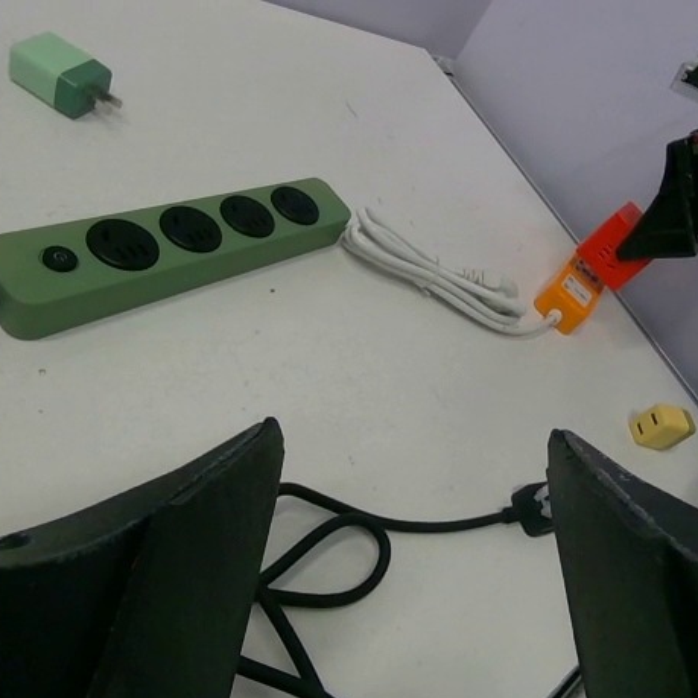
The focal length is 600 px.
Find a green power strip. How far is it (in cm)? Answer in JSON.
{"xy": [60, 277], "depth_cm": 29.6}
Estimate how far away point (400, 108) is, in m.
0.685
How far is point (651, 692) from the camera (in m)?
0.079
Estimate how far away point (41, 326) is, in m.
0.296
